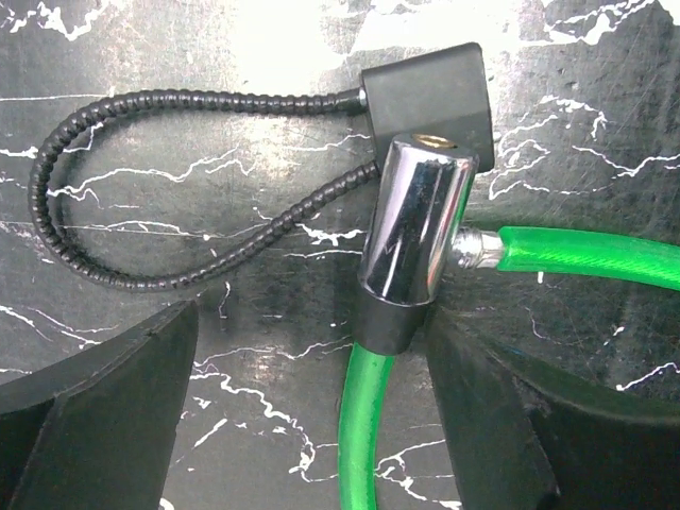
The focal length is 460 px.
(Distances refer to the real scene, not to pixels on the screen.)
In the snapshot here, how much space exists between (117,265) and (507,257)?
0.122m

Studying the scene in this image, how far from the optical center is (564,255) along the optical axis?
0.125m

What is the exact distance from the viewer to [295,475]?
0.556 feet

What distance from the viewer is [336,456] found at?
0.549 feet

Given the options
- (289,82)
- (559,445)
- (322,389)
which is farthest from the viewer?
(322,389)

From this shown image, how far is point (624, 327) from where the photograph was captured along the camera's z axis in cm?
15.4

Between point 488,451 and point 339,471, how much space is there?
0.076 m

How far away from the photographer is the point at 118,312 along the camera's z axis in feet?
0.505

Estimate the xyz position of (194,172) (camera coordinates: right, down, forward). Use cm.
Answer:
(-4.6, -2.6, 14.2)

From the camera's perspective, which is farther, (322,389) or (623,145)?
(322,389)

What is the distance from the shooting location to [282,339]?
0.511ft

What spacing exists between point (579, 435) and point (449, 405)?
5.9 centimetres

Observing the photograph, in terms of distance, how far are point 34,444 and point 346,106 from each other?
10.9 cm

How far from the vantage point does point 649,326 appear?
154 millimetres

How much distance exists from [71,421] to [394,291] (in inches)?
2.98

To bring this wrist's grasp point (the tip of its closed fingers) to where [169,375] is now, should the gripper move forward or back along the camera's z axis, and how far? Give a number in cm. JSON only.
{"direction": "back", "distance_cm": 3.1}

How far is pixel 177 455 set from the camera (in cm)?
16.8

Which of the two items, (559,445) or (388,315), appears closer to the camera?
(559,445)

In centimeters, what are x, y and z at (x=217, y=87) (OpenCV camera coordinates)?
(-3.7, -5.0, 13.6)

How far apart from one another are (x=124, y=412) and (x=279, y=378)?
73mm

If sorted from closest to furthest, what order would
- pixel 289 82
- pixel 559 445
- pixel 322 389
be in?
pixel 559 445, pixel 289 82, pixel 322 389

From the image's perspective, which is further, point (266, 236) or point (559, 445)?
point (266, 236)

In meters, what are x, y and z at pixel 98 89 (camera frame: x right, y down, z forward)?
(-0.074, -0.050, 0.136)

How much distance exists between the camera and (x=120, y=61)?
13.4 centimetres

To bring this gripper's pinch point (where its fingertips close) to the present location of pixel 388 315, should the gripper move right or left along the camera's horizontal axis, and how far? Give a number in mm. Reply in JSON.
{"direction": "right", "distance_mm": 23}

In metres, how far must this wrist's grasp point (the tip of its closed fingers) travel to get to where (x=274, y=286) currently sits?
0.015

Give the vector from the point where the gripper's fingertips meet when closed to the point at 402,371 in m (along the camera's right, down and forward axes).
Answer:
(0.032, 0.021, 0.010)
